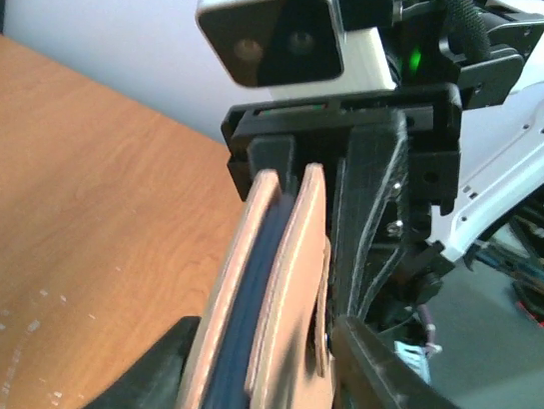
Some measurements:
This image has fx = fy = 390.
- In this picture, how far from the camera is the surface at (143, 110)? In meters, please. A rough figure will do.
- 0.69 m
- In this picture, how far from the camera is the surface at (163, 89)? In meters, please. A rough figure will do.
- 0.74 m
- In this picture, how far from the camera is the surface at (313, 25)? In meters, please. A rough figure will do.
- 0.12 m
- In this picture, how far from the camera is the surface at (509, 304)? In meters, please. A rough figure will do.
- 0.73 m
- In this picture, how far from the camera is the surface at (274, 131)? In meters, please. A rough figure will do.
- 0.16 m
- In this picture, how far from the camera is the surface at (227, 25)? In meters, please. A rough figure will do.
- 0.12 m
